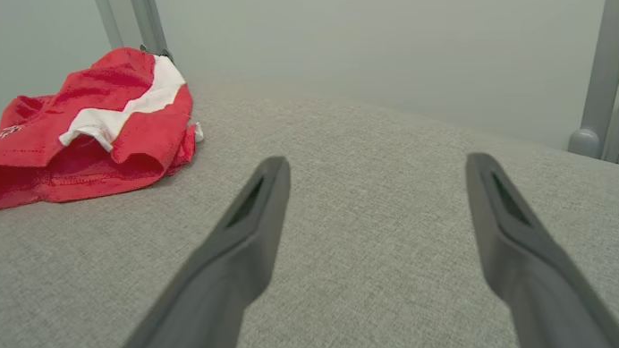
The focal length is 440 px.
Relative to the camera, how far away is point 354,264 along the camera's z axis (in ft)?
0.789

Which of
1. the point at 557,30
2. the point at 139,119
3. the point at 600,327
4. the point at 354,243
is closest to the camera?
the point at 600,327

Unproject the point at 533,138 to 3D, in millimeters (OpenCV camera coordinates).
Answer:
(343, -53, 638)

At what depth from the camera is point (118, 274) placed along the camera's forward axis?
0.865 ft

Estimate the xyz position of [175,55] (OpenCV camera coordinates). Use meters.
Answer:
(-0.339, -0.304, 1.148)

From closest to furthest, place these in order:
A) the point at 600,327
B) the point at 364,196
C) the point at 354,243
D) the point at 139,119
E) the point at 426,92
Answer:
the point at 600,327
the point at 354,243
the point at 364,196
the point at 139,119
the point at 426,92

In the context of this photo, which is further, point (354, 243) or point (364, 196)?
point (364, 196)

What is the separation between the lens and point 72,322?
24.1cm

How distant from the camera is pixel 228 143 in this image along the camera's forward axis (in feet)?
1.236

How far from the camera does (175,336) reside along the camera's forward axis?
0.069m

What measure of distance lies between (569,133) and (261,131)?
0.467m

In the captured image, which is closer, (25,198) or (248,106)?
(25,198)

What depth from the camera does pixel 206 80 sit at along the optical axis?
54.4cm

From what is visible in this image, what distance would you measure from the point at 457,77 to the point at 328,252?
20.35 inches

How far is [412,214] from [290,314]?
3.82 inches

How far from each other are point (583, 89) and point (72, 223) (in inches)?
23.74

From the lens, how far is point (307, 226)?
272 mm

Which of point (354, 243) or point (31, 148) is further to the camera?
point (31, 148)

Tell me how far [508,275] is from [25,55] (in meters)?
1.103

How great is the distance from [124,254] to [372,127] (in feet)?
0.708

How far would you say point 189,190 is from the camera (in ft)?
1.065

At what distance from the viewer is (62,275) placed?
0.270 m

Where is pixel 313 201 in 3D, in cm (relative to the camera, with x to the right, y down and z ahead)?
(0.4, 1.8, 29.1)
